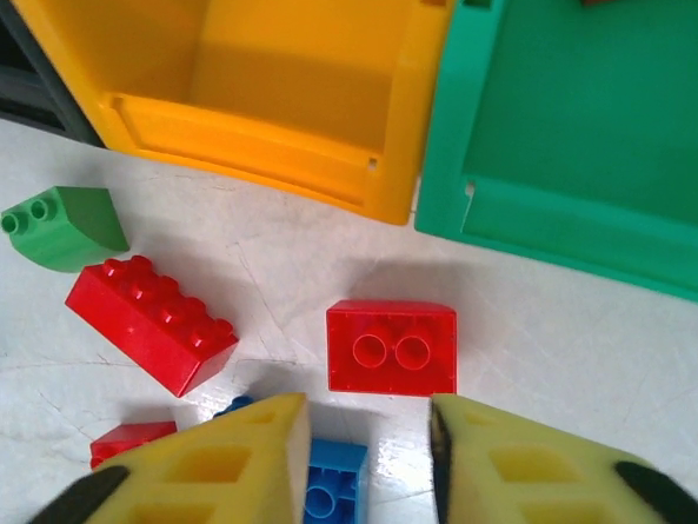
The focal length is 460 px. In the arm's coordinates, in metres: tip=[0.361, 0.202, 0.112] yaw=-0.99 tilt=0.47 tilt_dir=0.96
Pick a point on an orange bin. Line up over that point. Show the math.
Orange bin: at (285, 65)
Going straight down, the gripper lands at: (405, 337)
Error right in the picture ≈ -0.049 m
Error up in the picture ≈ 0.105 m
Picture right, in the arm's axes = (cos(yaw), sin(yaw)) = (cos(-0.99), sin(-0.99)) = (0.549, -0.836)
Picture up, in the arm's axes = (-sin(yaw), cos(yaw)) = (0.836, 0.549)
Move = error right * picture right + error up * picture up = -0.049 * (0.549, -0.836) + 0.105 * (0.836, 0.549) = (0.061, 0.099) m
Goal = tip + move = (0.361, 0.202) + (0.061, 0.099) = (0.422, 0.301) m
Length of the move = sqrt(0.061^2 + 0.099^2) = 0.116 m
Lined up before the move (within 0.02 m)? 0.116 >= 0.02, so no
